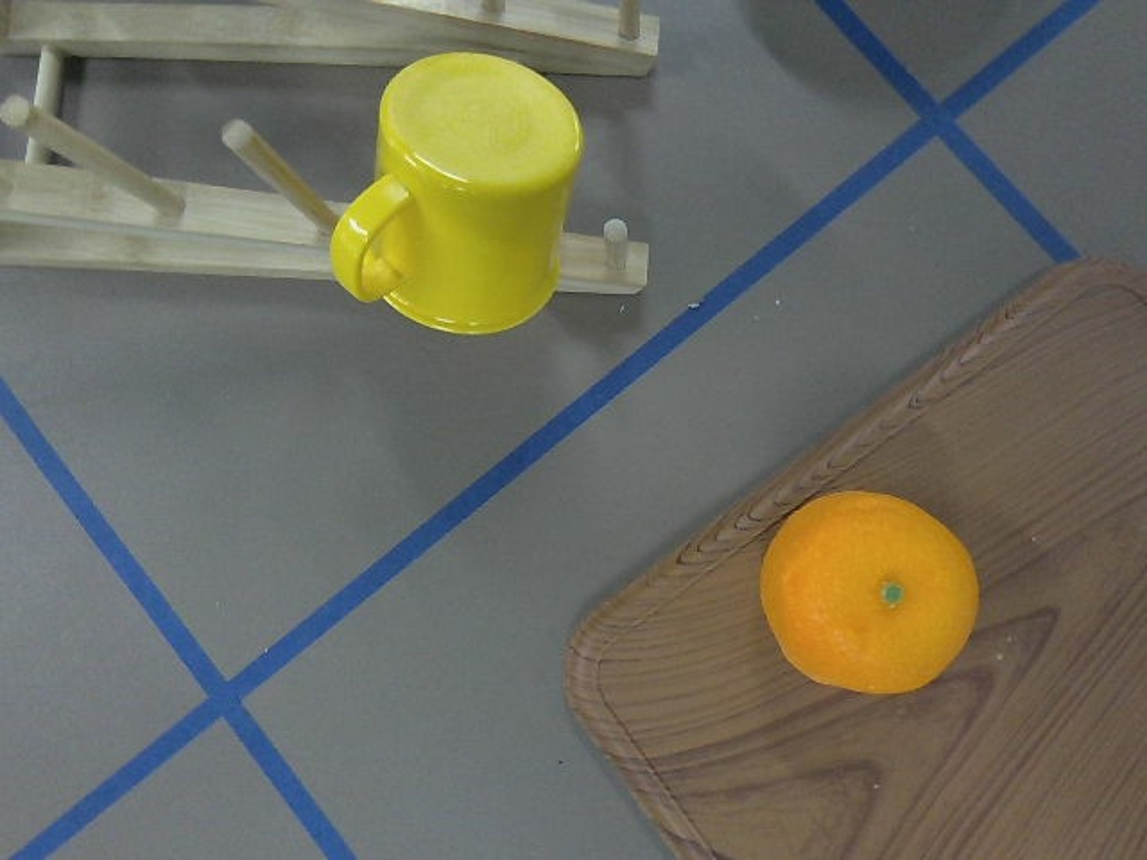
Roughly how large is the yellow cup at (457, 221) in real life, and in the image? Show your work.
Actual size ≈ 9.2 cm
Opposite edges: (422, 321), (515, 63)
Apparent size = sqrt((515 - 422)^2 + (321 - 63)^2) = 274 px
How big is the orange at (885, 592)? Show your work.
Actual size ≈ 7.4 cm
Opposite edges: (760, 592), (977, 592)
Apparent size = 977 - 760 = 217 px
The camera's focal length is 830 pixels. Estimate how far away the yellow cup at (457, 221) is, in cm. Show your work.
Depth = focal length * actual size / apparent size = 830 * 9.2 / 274 = 27.9 cm
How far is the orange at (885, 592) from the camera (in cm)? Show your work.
Depth = focal length * actual size / apparent size = 830 * 7.4 / 217 = 28.3 cm
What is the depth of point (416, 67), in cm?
26.9
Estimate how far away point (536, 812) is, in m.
0.34
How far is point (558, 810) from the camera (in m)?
0.34
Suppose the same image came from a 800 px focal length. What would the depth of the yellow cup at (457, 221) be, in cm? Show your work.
Depth = focal length * actual size / apparent size = 800 * 9.2 / 274 = 26.9 cm
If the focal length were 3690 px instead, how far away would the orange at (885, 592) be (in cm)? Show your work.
Depth = focal length * actual size / apparent size = 3690 * 7.4 / 217 = 125.8 cm
